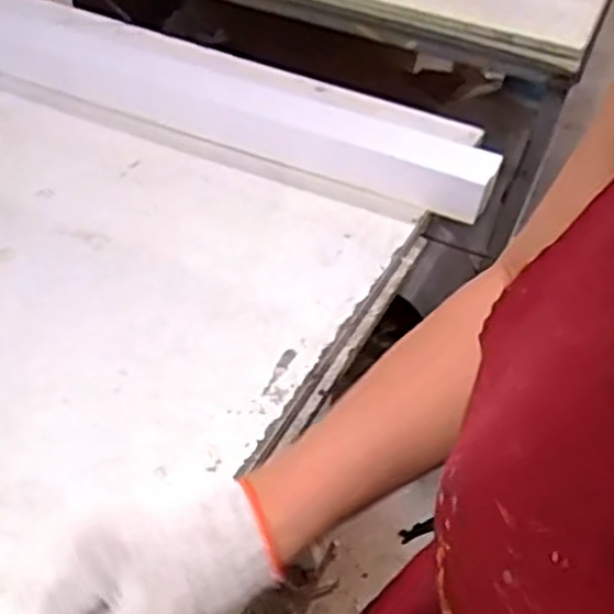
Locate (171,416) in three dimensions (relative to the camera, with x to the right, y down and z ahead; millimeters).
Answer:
(-98, 80, 540)

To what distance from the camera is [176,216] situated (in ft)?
2.446

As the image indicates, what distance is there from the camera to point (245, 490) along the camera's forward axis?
1.142 feet

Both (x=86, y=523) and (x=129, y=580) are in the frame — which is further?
(x=86, y=523)

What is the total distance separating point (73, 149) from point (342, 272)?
34.0 centimetres

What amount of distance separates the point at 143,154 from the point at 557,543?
2.366 ft

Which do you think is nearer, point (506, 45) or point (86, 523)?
point (86, 523)

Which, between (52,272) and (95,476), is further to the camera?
(52,272)

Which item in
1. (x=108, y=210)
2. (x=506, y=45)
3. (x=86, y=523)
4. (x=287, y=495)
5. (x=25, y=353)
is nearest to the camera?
(x=287, y=495)

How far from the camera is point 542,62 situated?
1431mm

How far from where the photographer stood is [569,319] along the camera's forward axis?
0.225 metres

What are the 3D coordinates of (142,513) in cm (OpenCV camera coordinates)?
(-10.4, 13.0, 46.6)

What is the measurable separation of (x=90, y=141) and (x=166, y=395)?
0.416 m

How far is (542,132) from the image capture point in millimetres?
1512

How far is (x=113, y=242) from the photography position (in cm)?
70.5

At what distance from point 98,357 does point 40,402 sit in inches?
2.47

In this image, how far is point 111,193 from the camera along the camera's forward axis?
768mm

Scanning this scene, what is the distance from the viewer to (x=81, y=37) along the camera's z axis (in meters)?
1.052

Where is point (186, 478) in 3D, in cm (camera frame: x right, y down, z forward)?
(-8.1, 11.4, 49.5)

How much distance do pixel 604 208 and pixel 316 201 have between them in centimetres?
54.5

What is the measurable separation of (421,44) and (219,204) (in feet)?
2.756

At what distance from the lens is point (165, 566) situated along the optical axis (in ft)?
1.036

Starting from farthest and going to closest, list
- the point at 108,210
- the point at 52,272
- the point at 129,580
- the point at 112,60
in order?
the point at 112,60
the point at 108,210
the point at 52,272
the point at 129,580
